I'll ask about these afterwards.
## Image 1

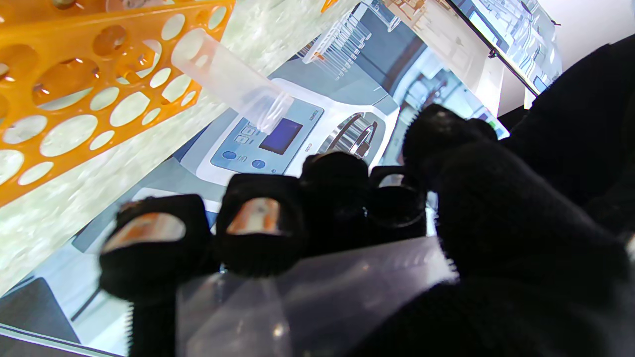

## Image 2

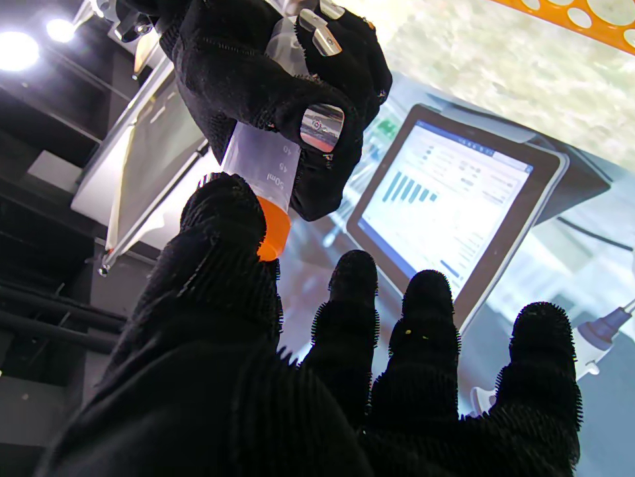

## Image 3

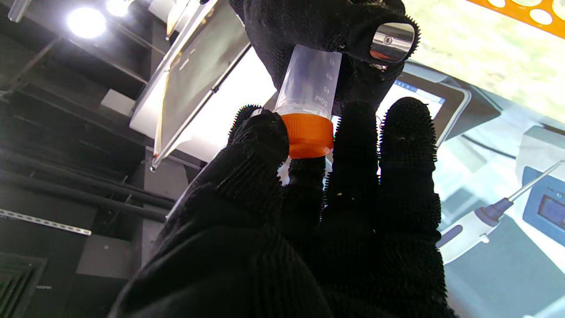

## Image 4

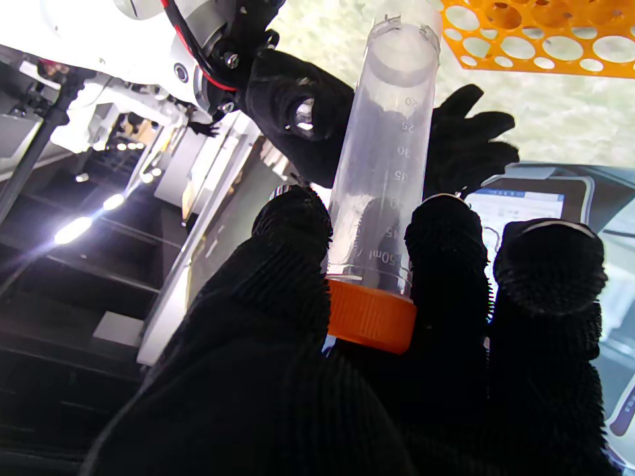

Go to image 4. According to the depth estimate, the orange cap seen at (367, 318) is 103 mm from the camera.
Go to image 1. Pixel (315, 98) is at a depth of 866 mm.
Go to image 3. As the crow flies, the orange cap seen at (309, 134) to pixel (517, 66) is 416 mm.
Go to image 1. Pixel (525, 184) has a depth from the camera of 56 mm.
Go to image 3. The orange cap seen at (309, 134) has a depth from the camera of 115 mm.
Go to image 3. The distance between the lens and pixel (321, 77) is 121 mm.
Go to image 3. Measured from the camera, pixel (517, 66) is 341 mm away.
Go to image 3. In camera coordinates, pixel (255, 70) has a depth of 1348 mm.
